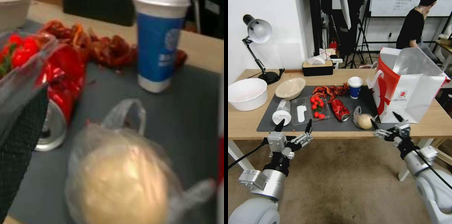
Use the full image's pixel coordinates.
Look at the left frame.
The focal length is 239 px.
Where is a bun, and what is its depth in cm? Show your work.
Pixel: (123, 189)
Edge pixels: (81, 189), (167, 189)
Size in the image = 167 - 81 = 86 px
Physical size ≈ 6.9 cm
Depth = focal length · physical size / size in the image = 239 · 6.9 / 86 = 19.2 cm
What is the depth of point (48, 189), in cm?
23.1
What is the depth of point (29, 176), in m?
0.24
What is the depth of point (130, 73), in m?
0.45
